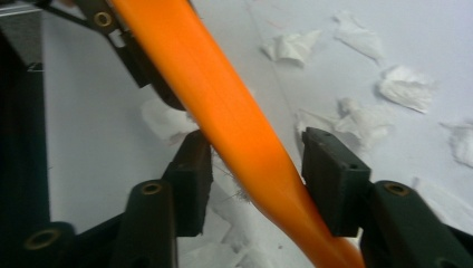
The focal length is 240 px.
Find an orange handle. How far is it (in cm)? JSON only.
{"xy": [187, 58], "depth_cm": 8.1}
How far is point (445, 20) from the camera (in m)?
0.265
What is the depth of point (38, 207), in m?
0.174
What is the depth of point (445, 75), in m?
0.239
